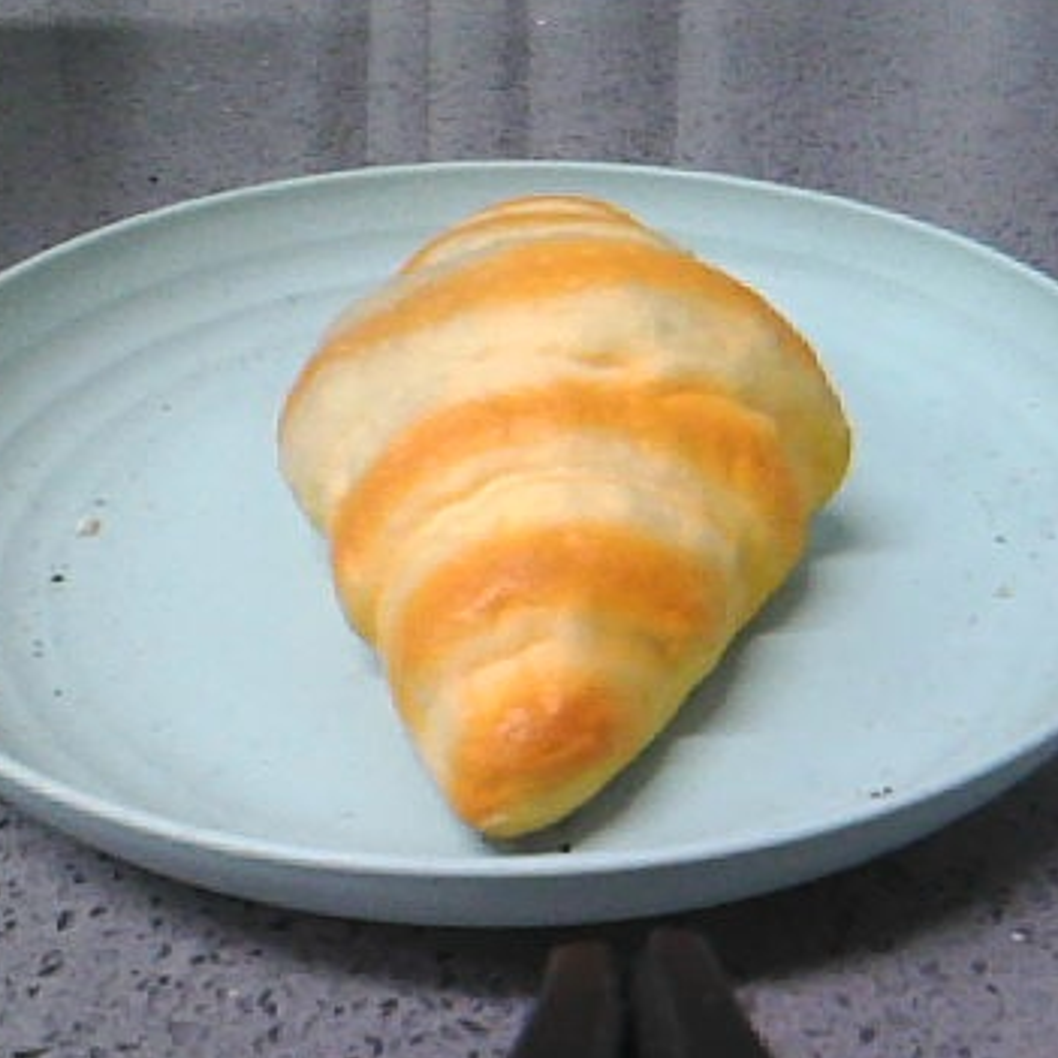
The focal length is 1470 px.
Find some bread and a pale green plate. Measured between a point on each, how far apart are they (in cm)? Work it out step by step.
Bread: at (562, 492), depth ≈ 19.3 cm
Pale green plate: at (61, 562), depth ≈ 23.7 cm
Gap across the image ≈ 8.2 cm
Depth gap = 23.7 − 19.3 = 4.4 cm
Straight-line distance = √(gap across the image² + depth gap²) = √(8.2² + 4.4²) = 9.3 cm
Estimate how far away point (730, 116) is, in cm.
43.3
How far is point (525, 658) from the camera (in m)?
0.183
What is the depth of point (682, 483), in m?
0.201
